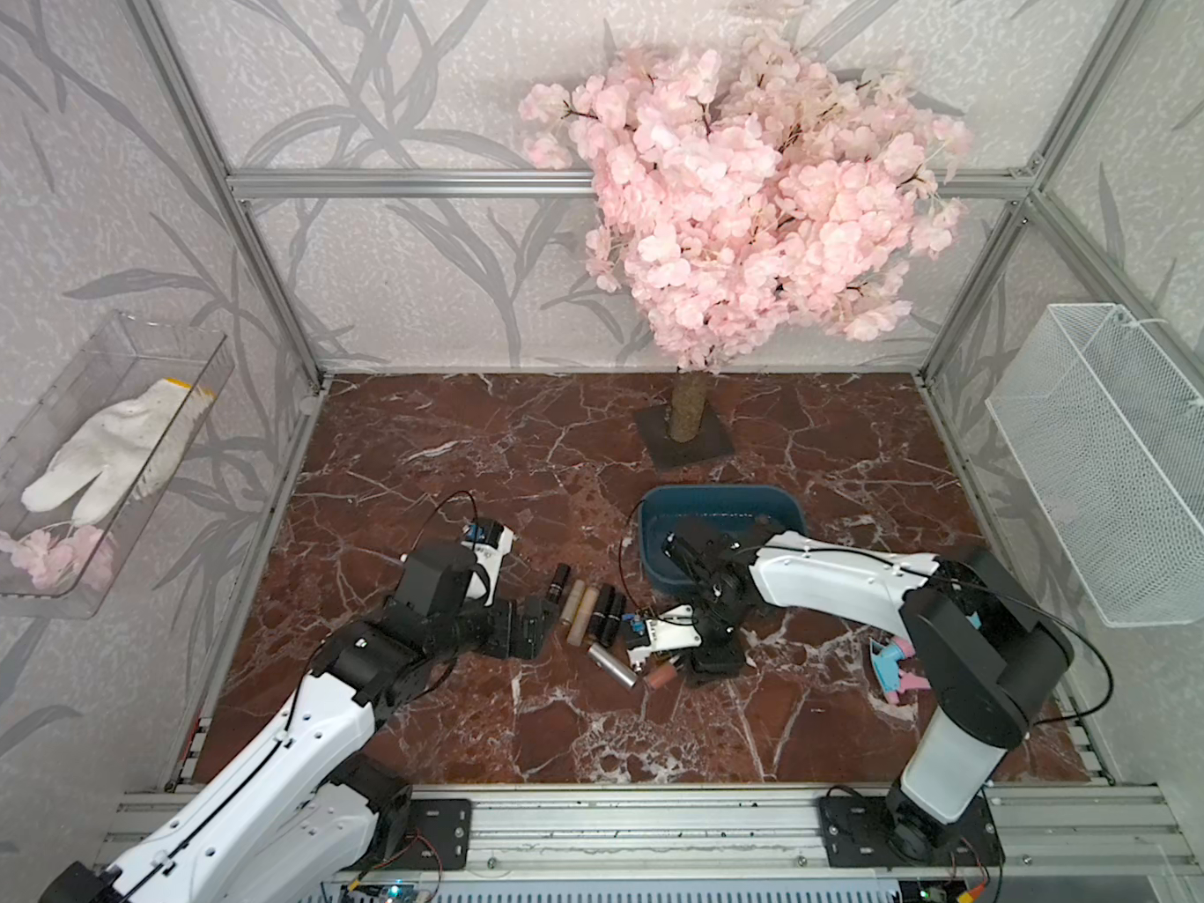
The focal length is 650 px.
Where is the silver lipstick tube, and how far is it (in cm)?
(615, 667), 86.4 cm
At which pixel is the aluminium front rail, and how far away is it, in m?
(1090, 836), 0.774 m
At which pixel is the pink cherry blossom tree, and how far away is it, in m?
(756, 185), 0.618 m
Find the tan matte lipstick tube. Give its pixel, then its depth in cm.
(579, 625), 90.6 cm
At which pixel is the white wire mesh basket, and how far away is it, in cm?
(1174, 528), 61.6 cm
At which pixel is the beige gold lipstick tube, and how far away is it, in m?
(571, 604), 0.923 m
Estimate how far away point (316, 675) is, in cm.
54.0
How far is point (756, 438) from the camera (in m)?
1.141
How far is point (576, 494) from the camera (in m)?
1.058
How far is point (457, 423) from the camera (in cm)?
115.9
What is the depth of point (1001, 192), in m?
0.972
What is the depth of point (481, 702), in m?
0.849
